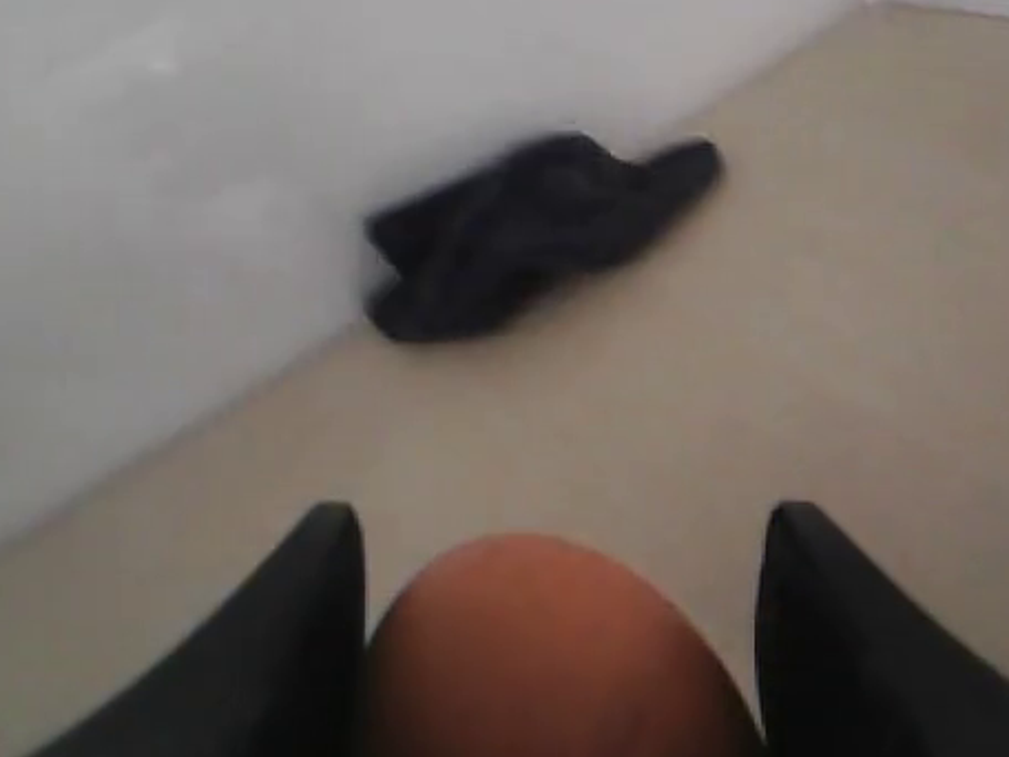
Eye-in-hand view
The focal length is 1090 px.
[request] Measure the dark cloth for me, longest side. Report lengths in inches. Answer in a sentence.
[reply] It comes to about 8.8 in.
